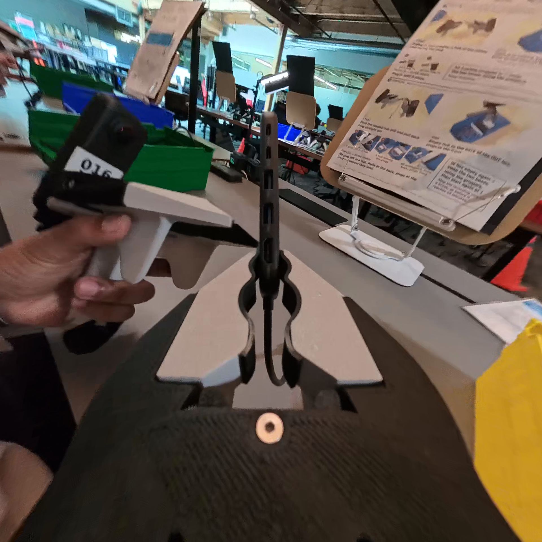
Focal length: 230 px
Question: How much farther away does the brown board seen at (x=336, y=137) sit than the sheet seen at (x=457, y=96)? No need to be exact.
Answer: 10 cm

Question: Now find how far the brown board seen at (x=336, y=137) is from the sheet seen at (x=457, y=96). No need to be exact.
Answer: 19 cm

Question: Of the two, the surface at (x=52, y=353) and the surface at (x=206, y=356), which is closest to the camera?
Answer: the surface at (x=206, y=356)

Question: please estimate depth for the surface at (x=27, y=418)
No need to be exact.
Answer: 16 cm

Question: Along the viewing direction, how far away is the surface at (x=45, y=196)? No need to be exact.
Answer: 17 cm

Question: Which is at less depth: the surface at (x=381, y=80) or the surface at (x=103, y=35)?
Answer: the surface at (x=381, y=80)

